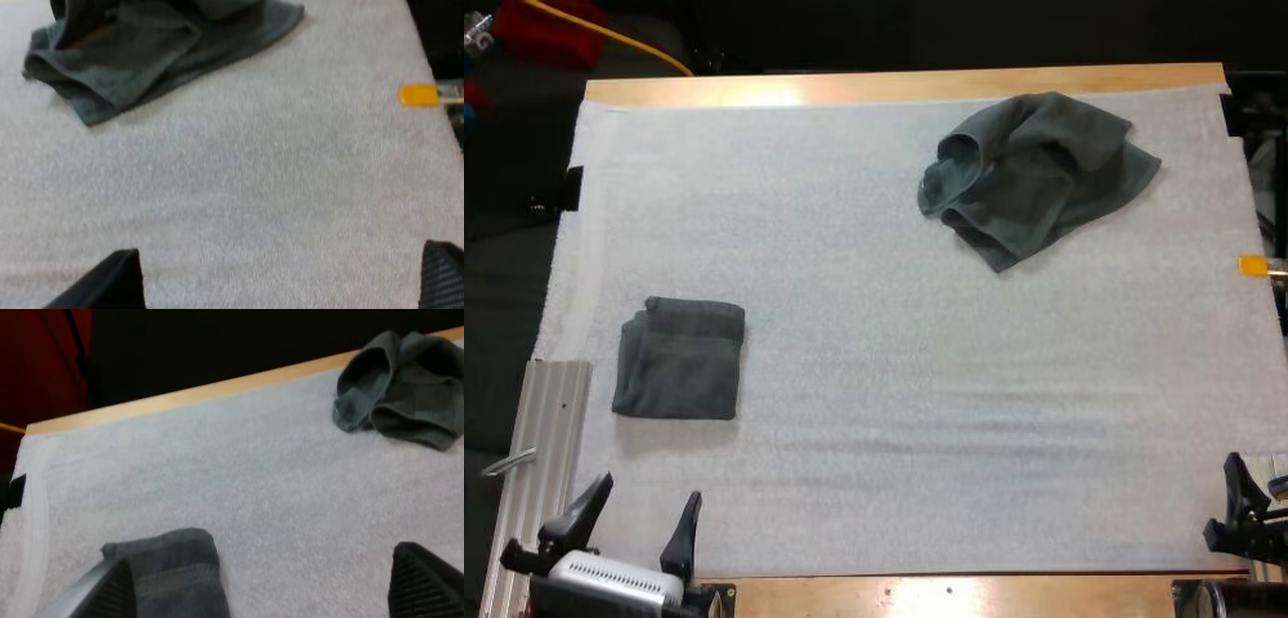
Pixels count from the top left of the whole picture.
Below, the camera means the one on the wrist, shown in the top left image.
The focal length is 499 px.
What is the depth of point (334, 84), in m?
0.482
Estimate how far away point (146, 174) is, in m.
0.437
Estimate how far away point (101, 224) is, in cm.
41.3
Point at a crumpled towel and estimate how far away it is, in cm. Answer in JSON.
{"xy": [148, 29], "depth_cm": 53.9}
